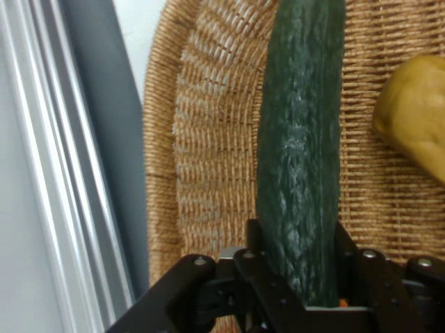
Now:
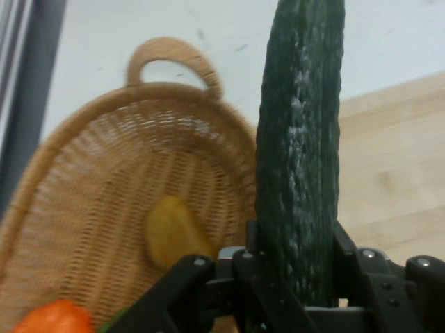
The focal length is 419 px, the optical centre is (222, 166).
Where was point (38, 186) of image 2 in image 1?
[172, 132]
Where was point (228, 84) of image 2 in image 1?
out of view
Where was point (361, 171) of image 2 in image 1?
out of view
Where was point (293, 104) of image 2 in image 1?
moved
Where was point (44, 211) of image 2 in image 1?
[195, 166]
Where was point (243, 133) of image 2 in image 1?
out of view
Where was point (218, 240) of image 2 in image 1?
out of view
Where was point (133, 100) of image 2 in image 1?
out of view
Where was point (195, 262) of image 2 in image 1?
on the gripper
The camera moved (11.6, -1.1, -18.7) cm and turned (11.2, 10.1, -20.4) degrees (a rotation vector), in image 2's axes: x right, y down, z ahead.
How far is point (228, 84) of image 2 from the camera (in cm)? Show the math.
In image 1: out of view, so can't triangulate
Depth: about 51.4 cm
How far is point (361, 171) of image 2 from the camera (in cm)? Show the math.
In image 1: out of view, so can't triangulate
Depth: about 43.4 cm
